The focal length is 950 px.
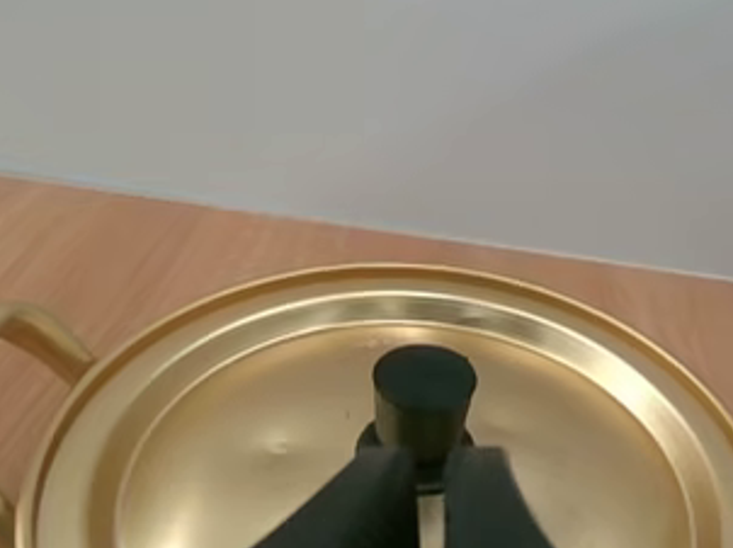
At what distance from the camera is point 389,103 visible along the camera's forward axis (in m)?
0.418

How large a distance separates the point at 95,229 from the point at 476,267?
16.9 cm

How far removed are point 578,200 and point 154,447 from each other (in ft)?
0.834

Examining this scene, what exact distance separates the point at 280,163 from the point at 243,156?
0.055 feet

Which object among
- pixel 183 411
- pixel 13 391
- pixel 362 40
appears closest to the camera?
pixel 183 411

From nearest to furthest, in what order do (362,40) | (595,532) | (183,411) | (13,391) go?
(595,532), (183,411), (13,391), (362,40)

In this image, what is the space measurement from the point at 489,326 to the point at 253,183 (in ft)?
0.658

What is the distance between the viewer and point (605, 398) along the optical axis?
0.848ft

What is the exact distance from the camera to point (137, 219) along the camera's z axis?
1.480ft

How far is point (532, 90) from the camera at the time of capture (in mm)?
402

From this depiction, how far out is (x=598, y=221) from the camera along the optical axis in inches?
16.95

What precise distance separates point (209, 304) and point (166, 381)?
30 millimetres

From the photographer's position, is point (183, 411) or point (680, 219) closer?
point (183, 411)

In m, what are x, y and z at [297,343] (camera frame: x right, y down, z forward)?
(-0.018, 0.019, 0.271)

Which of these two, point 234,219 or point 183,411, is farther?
point 234,219

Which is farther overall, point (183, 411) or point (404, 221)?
point (404, 221)

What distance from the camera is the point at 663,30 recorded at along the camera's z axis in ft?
1.233

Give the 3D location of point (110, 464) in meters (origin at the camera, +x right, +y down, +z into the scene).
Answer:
(-0.055, 0.042, 0.223)

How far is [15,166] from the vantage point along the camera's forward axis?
47.4 centimetres

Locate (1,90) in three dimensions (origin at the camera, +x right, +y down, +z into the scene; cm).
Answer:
(-16.0, -8.2, 45.2)

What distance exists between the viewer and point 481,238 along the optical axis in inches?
17.60

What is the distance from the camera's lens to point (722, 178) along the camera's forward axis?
407mm

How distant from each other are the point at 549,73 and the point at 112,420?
24.4cm
